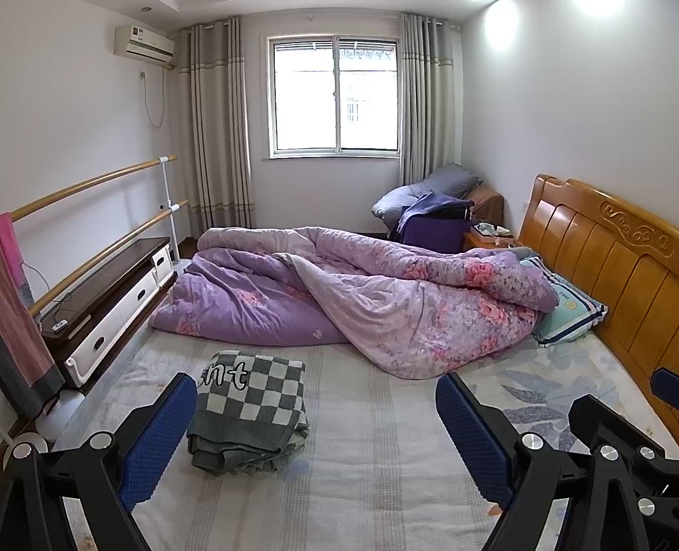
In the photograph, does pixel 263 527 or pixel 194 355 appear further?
pixel 194 355

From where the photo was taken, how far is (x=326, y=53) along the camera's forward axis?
9.465 ft

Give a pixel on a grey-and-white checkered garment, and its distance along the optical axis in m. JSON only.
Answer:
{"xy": [249, 410], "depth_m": 0.673}

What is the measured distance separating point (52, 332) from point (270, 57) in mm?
3332

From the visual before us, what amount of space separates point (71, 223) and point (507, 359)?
2.616 metres

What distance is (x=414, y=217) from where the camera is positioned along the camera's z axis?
2.406 m

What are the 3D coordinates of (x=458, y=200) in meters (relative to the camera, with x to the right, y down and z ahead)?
(0.982, -0.618, 2.415)

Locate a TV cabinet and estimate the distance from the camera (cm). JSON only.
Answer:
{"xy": [111, 302], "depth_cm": 166.3}

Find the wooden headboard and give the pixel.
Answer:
(624, 276)

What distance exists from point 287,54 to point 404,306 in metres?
3.253

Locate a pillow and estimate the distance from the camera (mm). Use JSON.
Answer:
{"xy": [568, 312], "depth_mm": 1127}

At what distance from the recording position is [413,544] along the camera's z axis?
1.540 ft

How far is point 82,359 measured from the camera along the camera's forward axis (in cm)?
128.5

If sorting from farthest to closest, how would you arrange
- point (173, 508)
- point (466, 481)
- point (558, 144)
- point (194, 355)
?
point (558, 144)
point (194, 355)
point (466, 481)
point (173, 508)

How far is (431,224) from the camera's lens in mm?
2392

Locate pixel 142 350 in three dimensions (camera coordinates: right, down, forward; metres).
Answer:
(-0.735, 0.277, 0.983)

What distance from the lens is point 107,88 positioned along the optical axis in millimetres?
1719

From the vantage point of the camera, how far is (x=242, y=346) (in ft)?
3.521

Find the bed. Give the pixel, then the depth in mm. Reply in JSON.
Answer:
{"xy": [342, 497], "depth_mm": 591}

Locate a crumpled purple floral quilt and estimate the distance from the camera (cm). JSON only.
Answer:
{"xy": [368, 297], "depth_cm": 117.3}

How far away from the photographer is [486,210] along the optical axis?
241.6 centimetres

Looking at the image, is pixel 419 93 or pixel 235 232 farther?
pixel 419 93

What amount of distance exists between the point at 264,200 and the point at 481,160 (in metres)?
2.368
